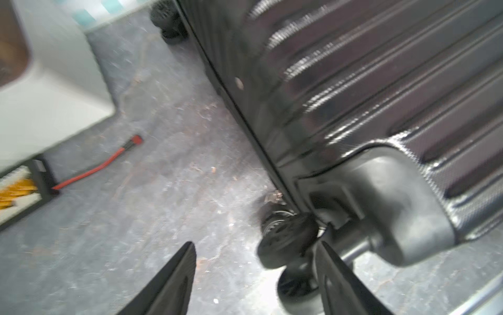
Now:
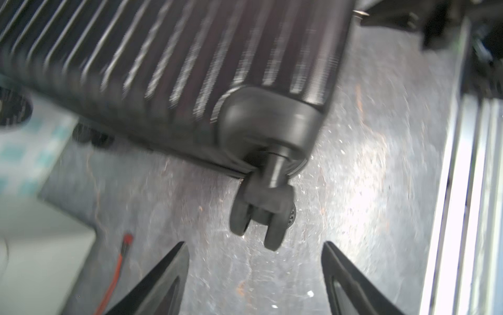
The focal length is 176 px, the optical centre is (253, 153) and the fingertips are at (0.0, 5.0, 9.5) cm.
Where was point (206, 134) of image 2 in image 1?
[320, 160]
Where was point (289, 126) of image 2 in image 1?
[406, 223]
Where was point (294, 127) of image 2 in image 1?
[410, 227]
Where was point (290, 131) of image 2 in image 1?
[404, 228]
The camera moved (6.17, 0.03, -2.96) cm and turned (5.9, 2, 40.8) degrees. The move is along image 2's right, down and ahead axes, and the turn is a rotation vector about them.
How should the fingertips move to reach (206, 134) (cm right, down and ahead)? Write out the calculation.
Match in image 1: (320, 160)
Lens distortion: small
Without the rotation = (320, 160) rotated by (-5.9, -2, -40.8) degrees = (308, 134)
Disparity in x = 308 - 206 = 102 px
Pixels from centre = 308 - 253 = 55 px
Depth = (focal length * move right - pixels from centre * move ahead) / disparity = (176 * 6.17 - 55 * (-2.96)) / 102 = (1085.92 - (-162.8)) / 102 = 1248.72 / 102 = 12.2 cm
Right of the camera = (x - centre x) * depth / focal length = (206 - 253) * 12.2 / 176 = -3.3 cm
Down from the camera = (y - centre y) * depth / focal length = (134 - 153) * 12.2 / 176 = -1.3 cm
Offset = (right, down, depth) - fingertips = (-3.3, -1.3, 12.2) - (0.0, 5.0, 9.5) = (-3.3, -6.3, 2.7) cm
Would the fingertips close on that exact spot? no
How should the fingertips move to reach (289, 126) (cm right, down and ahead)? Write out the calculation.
Match in image 1: (406, 223)
Lens distortion: small
Without the rotation = (406, 223) rotated by (-5.9, -2, -40.8) degrees = (412, 125)
Disparity in x = 412 - 289 = 123 px
Pixels from centre = 412 - 253 = 159 px
Depth = (focal length * move right - pixels from centre * move ahead) / disparity = (176 * 6.17 - 159 * (-2.96)) / 123 = (1085.92 - (-470.64)) / 123 = 1556.56 / 123 = 12.7 cm
Right of the camera = (x - centre x) * depth / focal length = (289 - 253) * 12.7 / 176 = 2.6 cm
Down from the camera = (y - centre y) * depth / focal length = (126 - 153) * 12.7 / 176 = -1.9 cm
Offset = (right, down, depth) - fingertips = (2.6, -1.9, 12.7) - (0.0, 5.0, 9.5) = (2.6, -6.9, 3.2) cm
Would the fingertips close on that exact spot? no
